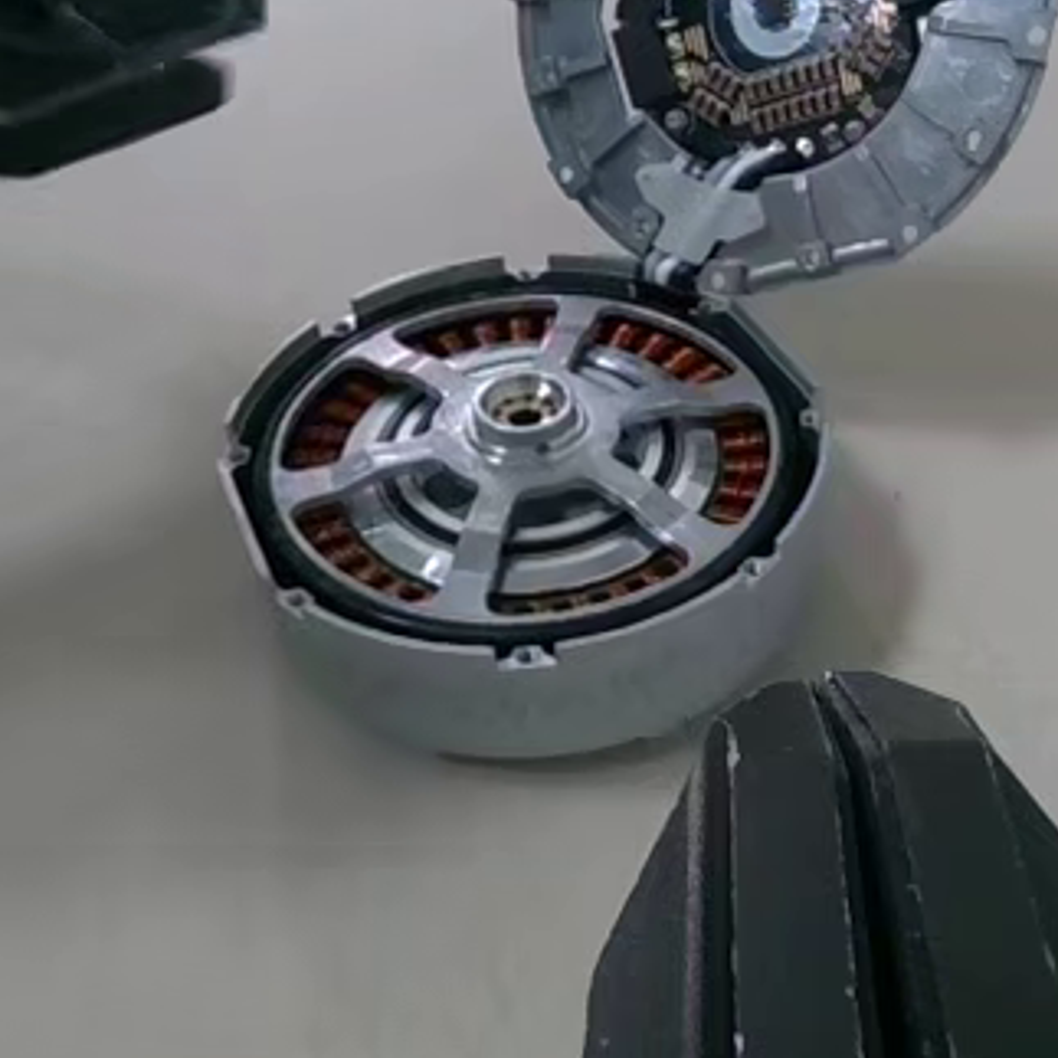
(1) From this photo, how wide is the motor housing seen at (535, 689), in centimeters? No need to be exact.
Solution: 9 cm wide.
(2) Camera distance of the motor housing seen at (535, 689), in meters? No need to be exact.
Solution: 0.18 m, roughly.
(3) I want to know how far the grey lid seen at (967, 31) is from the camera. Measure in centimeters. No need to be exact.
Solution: Somewhere near 20 cm.
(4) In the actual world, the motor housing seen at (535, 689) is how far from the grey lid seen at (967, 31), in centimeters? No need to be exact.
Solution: It's about 12 cm.
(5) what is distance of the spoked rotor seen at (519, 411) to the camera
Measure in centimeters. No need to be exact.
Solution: 20 cm, roughly.
